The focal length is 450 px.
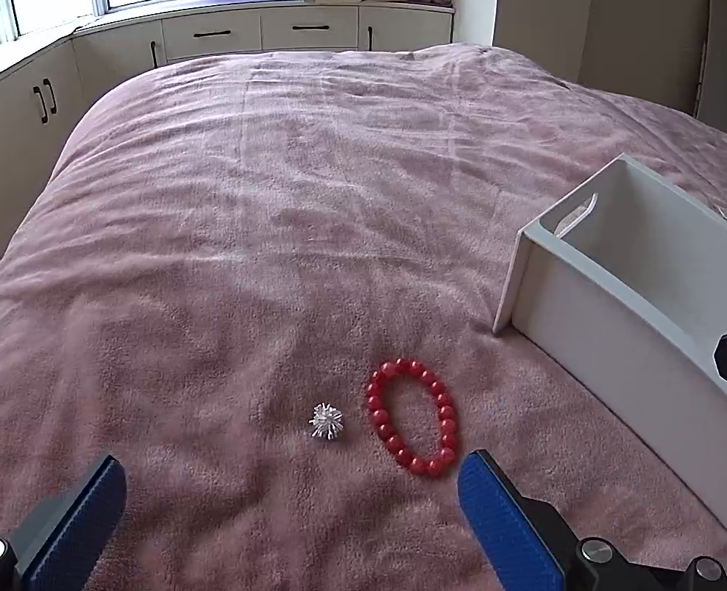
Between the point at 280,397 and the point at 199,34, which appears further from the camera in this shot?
the point at 199,34

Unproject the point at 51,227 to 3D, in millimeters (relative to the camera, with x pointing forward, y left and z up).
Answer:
(358, 295, 73)

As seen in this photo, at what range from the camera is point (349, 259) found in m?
0.352

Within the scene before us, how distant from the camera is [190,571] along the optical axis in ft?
0.591

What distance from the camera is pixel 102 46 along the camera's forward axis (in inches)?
50.15

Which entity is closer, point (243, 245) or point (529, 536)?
point (529, 536)

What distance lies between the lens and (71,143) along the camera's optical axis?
0.558 meters

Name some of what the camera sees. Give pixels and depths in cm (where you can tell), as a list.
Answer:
- wrinkled pink blanket (210,307): 29.8 cm
- red bead bracelet (413,417)
- silver brooch (326,421): 25.1 cm
- white bin (644,344): 23.2 cm
- bed (284,196): 40.6 cm

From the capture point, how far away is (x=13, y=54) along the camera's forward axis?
100.6 cm

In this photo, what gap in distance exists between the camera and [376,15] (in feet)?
4.789

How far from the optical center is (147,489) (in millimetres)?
202

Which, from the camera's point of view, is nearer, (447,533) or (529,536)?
(529,536)

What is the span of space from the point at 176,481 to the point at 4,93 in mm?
1218

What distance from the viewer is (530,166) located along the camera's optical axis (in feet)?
1.624

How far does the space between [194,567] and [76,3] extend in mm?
2482

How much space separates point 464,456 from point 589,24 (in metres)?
1.776

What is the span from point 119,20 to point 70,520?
1.770 m

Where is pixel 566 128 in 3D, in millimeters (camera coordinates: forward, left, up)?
(537, -278, 225)
